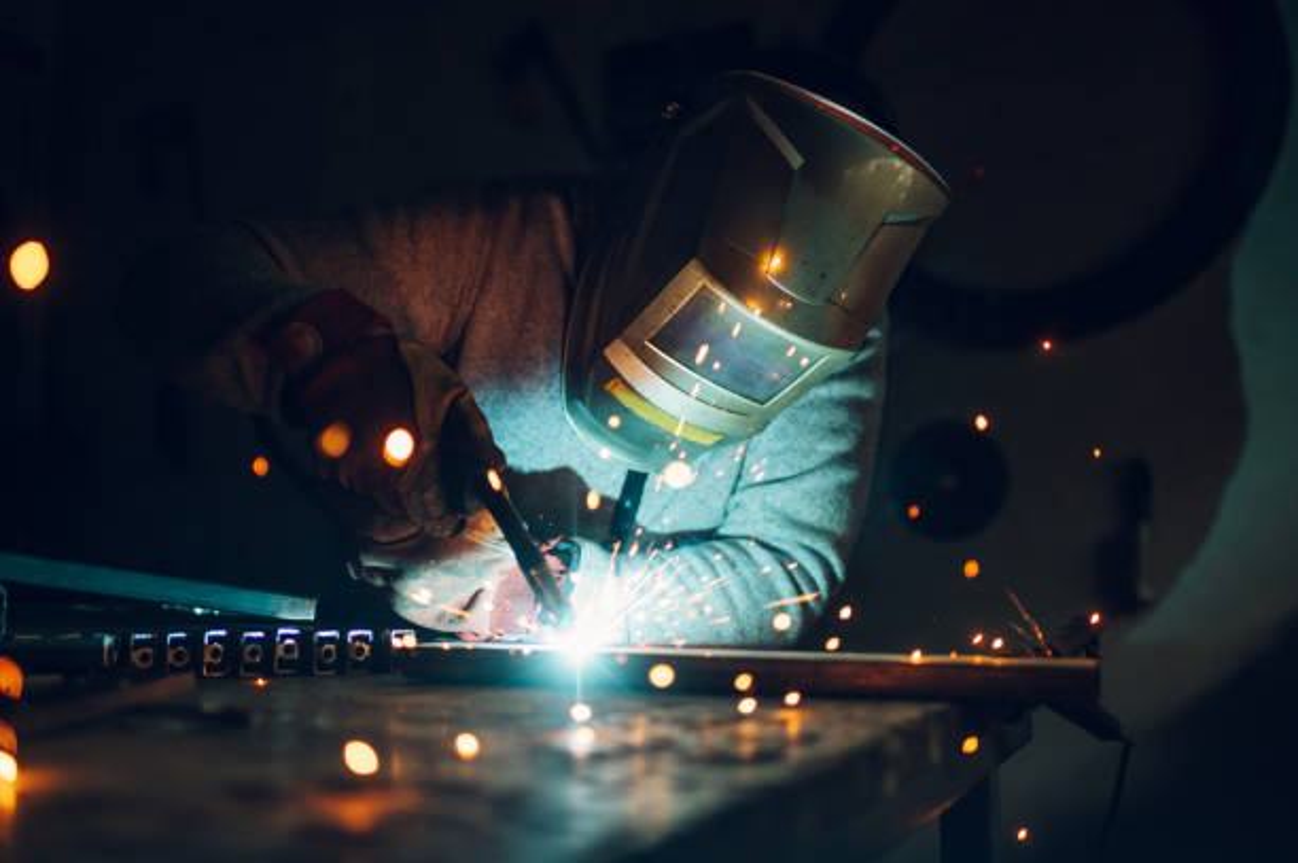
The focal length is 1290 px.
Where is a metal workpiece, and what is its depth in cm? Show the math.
Position in the image: (764, 675)
Edge pixels: (408, 662), (1095, 681)
Size in the image = sqrt((1095 - 408)^2 + (681 - 662)^2) = 687 px
Physical size ≈ 45.4 cm
Distance = focal length * physical size / size in the image = 1290 * 45.4 / 687 = 85.2 cm
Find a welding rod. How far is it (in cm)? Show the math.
Position in the image: (524, 550)
Edge pixels: (484, 473), (565, 622)
Size in the image = sqrt((565 - 484)^2 + (622 - 473)^2) = 170 px
Physical size ≈ 12.9 cm
Distance = focal length * physical size / size in the image = 1290 * 12.9 / 170 = 97.9 cm
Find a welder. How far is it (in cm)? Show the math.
Position in the image: (588, 370)
Edge pixels: (168, 370), (881, 344)
Size in the image = sqrt((881 - 168)^2 + (370 - 344)^2) = 713 px
Physical size ≈ 59.0 cm
Distance = focal length * physical size / size in the image = 1290 * 59.0 / 713 = 106.7 cm
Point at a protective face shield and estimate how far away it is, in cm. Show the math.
Position in the image: (739, 272)
Edge pixels: (590, 442), (870, 124)
Size in the image = sqrt((870 - 590)^2 + (442 - 124)^2) = 424 px
Physical size ≈ 32.2 cm
Distance = focal length * physical size / size in the image = 1290 * 32.2 / 424 = 98.0 cm
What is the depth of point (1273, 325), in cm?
154.5
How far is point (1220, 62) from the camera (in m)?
1.520
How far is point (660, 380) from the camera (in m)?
0.999
